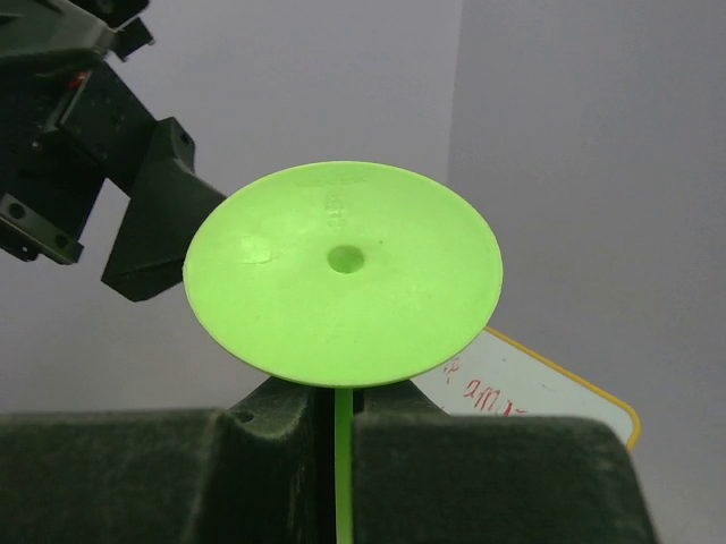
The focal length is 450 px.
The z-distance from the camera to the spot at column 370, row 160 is 73 cm.
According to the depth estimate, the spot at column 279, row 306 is 10 cm from the camera.
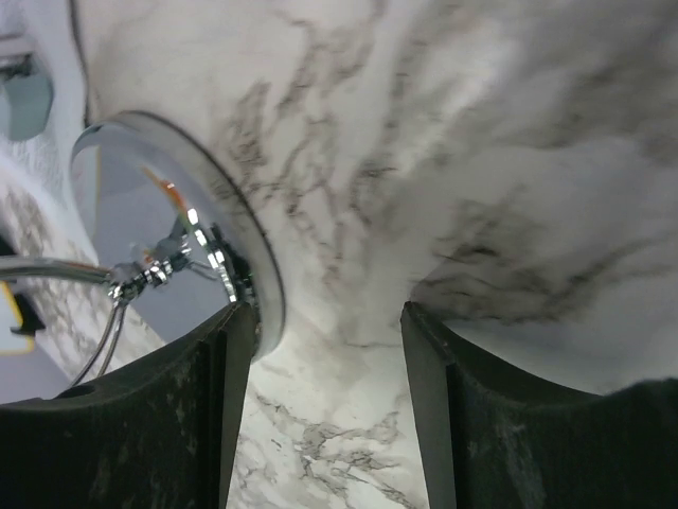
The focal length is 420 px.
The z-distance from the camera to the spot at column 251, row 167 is 16 cm.
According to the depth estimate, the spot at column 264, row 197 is 17 cm from the camera.
